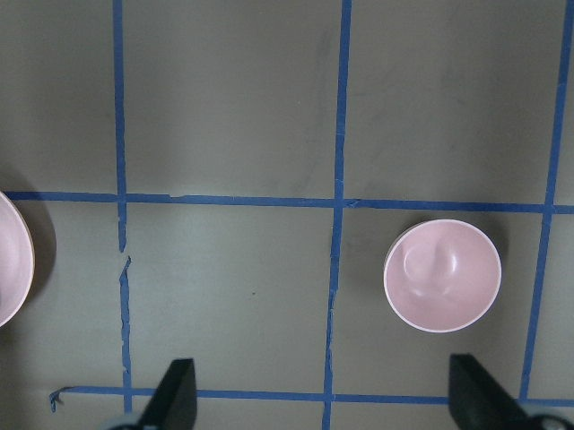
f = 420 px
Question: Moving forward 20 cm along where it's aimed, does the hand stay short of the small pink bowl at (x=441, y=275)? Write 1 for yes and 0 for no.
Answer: 1

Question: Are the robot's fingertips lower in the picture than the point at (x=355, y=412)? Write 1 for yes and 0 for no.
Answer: 0

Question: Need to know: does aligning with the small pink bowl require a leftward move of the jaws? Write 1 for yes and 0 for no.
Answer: 0

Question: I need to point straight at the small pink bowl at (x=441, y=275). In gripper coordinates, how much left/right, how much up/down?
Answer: right 15.9 cm, then down 4.2 cm

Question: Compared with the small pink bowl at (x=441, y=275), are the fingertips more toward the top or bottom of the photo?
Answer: bottom

